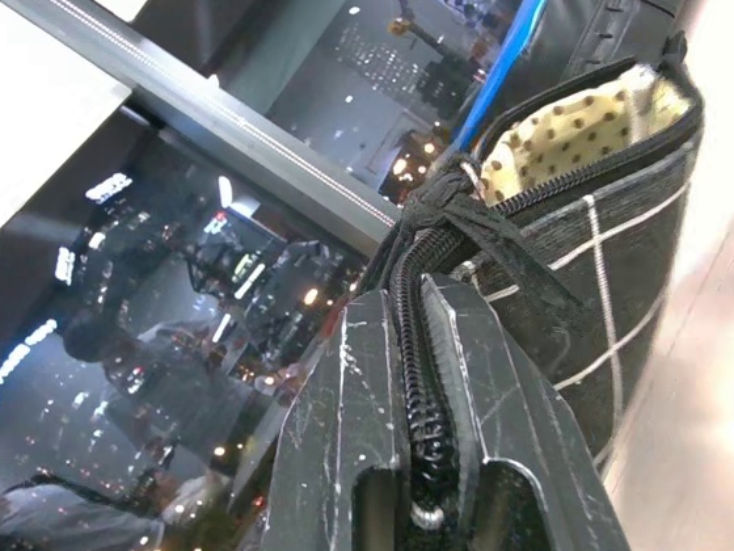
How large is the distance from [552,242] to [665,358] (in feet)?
0.479

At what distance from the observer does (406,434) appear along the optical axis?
0.210 ft

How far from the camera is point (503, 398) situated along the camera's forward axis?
65 millimetres

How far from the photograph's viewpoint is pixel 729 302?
8.38 inches

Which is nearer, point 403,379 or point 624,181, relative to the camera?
point 403,379

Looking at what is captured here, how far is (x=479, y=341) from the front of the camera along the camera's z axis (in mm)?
73

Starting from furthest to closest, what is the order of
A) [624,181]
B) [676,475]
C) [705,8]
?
[705,8], [676,475], [624,181]

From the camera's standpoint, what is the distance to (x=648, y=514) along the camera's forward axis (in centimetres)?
18.9

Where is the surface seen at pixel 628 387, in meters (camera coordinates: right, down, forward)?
(0.085, 0.037, 0.169)

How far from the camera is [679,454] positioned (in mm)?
192

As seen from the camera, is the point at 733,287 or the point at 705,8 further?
the point at 705,8

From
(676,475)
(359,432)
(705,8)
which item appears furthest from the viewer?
(705,8)

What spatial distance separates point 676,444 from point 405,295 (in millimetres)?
164

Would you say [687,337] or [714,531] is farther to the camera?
[687,337]

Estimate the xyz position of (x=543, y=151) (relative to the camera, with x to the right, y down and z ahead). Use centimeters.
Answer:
(5.9, -4.1, 17.4)

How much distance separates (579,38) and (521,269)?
357mm

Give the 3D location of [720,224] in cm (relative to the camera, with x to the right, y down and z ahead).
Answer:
(16.7, -2.4, 24.5)

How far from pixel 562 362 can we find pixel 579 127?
0.086 m

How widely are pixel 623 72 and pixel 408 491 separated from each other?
0.164 metres

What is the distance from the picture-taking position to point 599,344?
0.142 metres

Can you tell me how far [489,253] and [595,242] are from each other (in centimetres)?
3.7

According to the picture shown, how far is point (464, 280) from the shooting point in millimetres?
113

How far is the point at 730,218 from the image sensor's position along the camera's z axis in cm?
24.1
